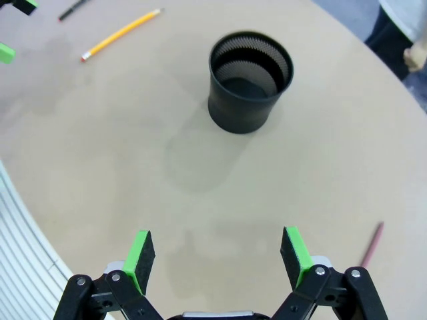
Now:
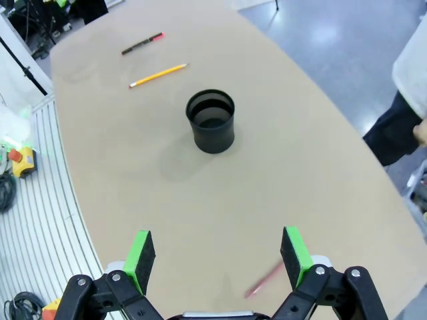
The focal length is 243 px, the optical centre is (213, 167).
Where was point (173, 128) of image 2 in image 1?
[172, 106]
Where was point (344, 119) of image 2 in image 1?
[380, 61]
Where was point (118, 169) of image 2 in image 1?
[103, 193]
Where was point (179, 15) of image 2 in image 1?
out of view
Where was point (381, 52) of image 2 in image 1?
out of view
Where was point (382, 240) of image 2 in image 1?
out of view
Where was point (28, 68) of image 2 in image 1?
out of view
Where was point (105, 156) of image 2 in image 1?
[76, 178]
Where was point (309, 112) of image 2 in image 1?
[345, 55]
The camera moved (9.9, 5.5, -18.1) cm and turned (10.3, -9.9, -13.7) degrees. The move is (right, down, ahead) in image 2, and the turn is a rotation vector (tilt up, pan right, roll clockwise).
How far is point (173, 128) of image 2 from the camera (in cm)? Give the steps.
In image 1: (172, 106)
Lens distortion: small
Corrected for the turn = (172, 106) rotated by (-10.3, 9.9, 13.7) degrees = (225, 148)
Parallax in x = 225 - 173 = 52 px
Pixels from centre = 225 - 213 = 12 px
Depth = (focal length · move right - pixels from centre · move ahead) / parallax = (243 · 9.9 - 12 · (-18.1)) / 52 = (2405.7 - (-217.2)) / 52 = 2622.9 / 52 = 50.4 cm
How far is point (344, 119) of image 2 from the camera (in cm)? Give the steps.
In image 1: (380, 61)
Lens distortion: too large to triangulate
Estimated depth ≈ 48.3 cm
